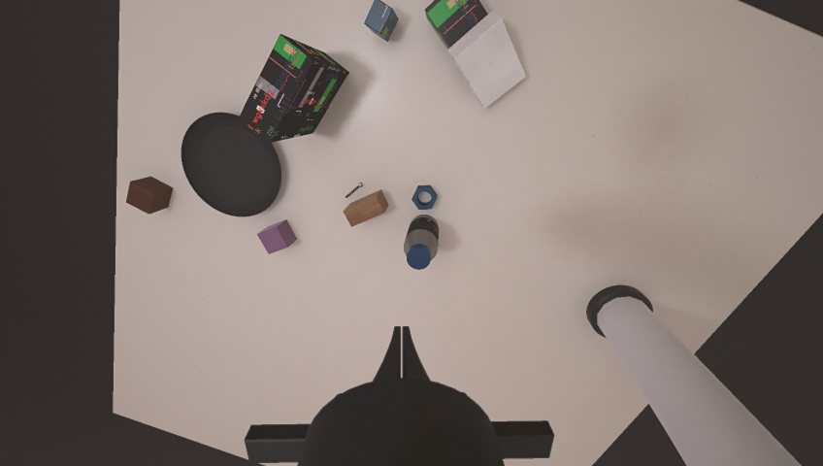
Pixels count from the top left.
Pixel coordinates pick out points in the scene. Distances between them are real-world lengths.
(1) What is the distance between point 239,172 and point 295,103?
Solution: 21.4 centimetres
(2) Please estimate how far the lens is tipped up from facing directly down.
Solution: 22°
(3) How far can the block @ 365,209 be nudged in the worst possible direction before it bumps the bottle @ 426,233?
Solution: 4.2 centimetres
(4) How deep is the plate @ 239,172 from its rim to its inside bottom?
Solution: 1.5 centimetres
